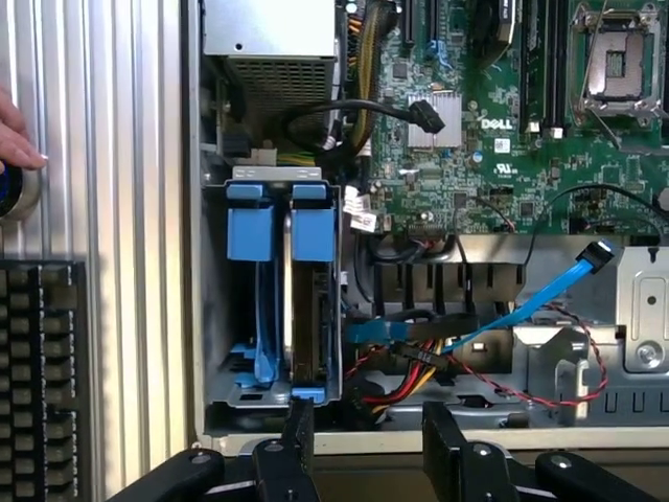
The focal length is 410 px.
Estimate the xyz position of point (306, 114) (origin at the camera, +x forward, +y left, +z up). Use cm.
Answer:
(26.5, 1.7, 9.1)

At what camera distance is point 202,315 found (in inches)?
7.92

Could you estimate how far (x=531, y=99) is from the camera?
334 millimetres

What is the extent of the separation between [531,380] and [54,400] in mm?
365

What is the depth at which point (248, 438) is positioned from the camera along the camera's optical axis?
20.0 centimetres

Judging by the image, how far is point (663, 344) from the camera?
0.276 meters

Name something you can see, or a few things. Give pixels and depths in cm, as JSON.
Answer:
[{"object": "drive cage", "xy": [215, 313], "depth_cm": 24.2}, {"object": "disk", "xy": [312, 313], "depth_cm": 21.6}, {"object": "motherboard", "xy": [469, 157], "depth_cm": 34.8}]

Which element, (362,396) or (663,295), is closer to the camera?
(362,396)

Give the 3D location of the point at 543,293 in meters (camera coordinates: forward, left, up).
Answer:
(0.235, -0.120, -0.022)

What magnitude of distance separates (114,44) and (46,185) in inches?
5.40

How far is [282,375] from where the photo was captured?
0.801 feet

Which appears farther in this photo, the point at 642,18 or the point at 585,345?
the point at 642,18

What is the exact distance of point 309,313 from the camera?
0.217m

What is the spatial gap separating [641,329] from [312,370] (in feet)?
0.745

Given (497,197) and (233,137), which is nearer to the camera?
(233,137)

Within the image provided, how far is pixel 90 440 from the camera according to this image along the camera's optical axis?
14.22 inches

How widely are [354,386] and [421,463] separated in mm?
50

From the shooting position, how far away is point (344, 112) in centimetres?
33.9
